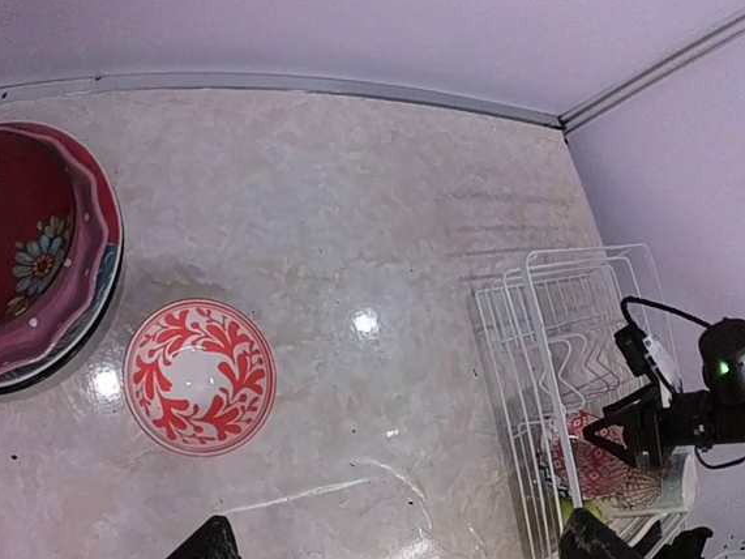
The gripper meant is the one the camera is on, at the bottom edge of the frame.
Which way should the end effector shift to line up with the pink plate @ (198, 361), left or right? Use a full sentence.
Relative to my fingers, the pink plate @ (198, 361) is on my left.
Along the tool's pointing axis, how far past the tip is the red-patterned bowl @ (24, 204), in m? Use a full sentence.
The along-axis distance from the fingertips to the red-patterned bowl @ (24, 204) works out to 0.207 metres.
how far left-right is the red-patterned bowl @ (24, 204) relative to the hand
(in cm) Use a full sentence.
For the fingers to line up with the red-patterned bowl @ (24, 204), the hand should shift 27.4 centimetres left.
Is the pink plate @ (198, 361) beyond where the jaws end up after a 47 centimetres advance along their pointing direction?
no
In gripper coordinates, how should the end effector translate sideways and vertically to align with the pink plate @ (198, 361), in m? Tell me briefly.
Move 0.156 metres left and 0.103 metres down.
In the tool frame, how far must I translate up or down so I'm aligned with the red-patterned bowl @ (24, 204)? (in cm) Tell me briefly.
The gripper should go 4.4 centimetres up.
